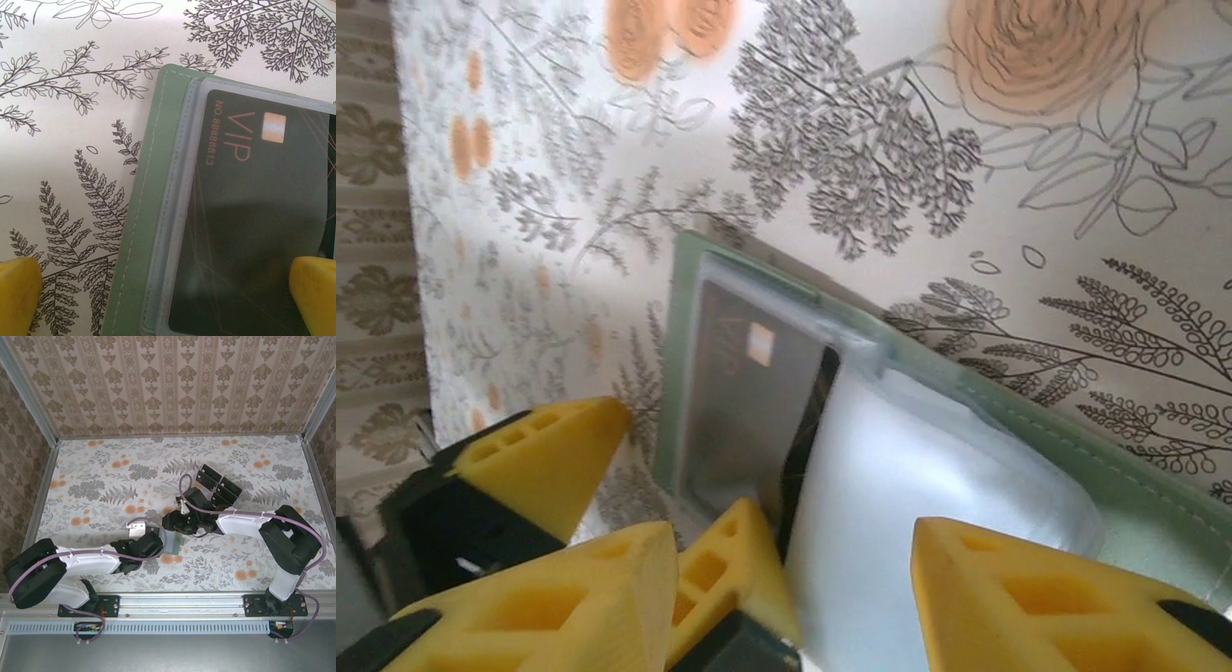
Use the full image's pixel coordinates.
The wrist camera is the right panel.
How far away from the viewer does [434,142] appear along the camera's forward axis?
15.15 inches

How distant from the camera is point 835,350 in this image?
135mm

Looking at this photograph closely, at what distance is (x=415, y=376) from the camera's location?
0.56m

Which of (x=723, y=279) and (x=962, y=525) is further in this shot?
(x=723, y=279)

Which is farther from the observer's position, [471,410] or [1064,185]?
[471,410]

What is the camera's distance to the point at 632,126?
0.20 m

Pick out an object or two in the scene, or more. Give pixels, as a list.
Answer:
- clear sleeve leaf (924,490)

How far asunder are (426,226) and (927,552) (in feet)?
1.58

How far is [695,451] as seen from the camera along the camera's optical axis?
0.19 metres

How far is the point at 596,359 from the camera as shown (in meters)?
0.25

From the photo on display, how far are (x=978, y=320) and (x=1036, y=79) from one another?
4.9cm

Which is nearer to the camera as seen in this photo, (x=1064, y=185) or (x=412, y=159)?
(x=1064, y=185)

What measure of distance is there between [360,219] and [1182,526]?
624 mm

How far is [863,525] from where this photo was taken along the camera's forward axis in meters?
0.12

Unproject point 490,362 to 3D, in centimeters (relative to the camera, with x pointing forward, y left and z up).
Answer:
(36.4, 20.0, -1.9)

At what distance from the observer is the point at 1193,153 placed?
0.09m

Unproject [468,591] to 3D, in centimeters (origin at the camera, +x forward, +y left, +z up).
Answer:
(6.8, 4.0, -3.2)

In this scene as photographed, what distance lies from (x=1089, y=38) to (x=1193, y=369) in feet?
0.20
